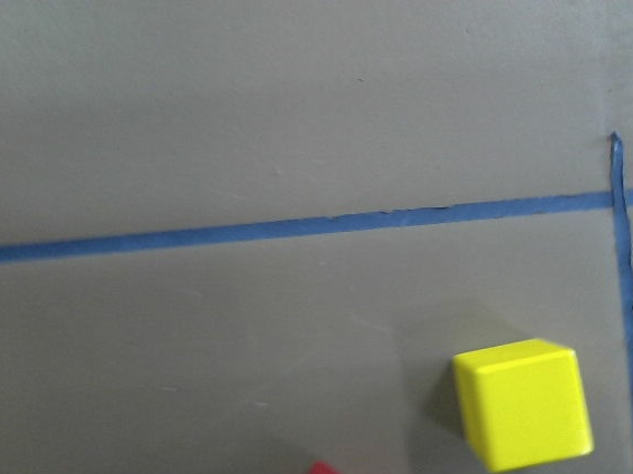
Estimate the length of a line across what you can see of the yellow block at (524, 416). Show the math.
True size ≈ 6.3 cm
Opposite edges: (510, 343), (534, 465)
Apparent size = √((534 - 510)² + (465 - 343)²) = 124 px
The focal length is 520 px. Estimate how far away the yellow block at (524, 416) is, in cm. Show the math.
Depth = focal length × true size / apparent size = 520 × 6.3 / 124 = 26.4 cm
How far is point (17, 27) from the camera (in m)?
0.290
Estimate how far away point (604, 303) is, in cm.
29.4
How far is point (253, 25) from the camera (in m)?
0.293
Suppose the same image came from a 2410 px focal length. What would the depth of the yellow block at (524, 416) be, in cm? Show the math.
Depth = focal length × true size / apparent size = 2410 × 6.3 / 124 = 122.4 cm
